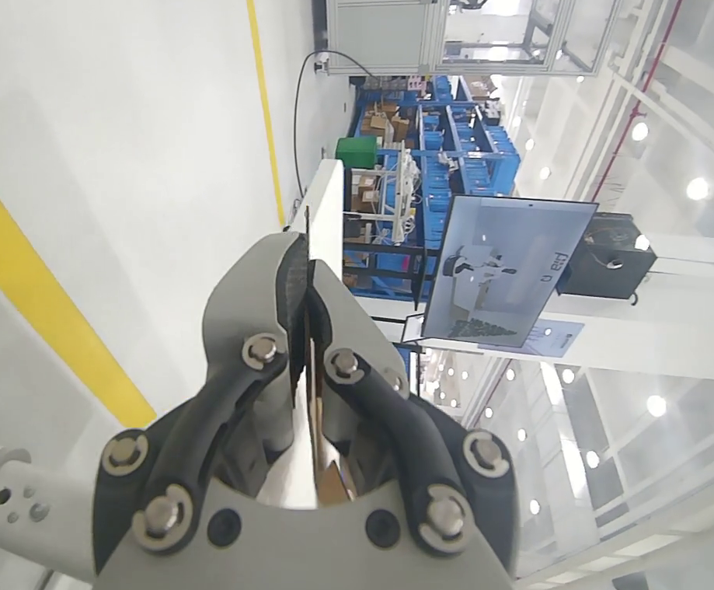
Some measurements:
**For this photo, is the point at (5, 141) or the point at (266, 338) closer to the camera?**
The point at (266, 338).

**For this photo, is the point at (228, 59) or the point at (134, 385) closer to the camera?**
The point at (134, 385).

**For this photo, is the point at (389, 477) or the point at (418, 282) closer to the camera?**
The point at (389, 477).

**Depth reading at the point at (697, 323) in cm?**
360.3 cm.

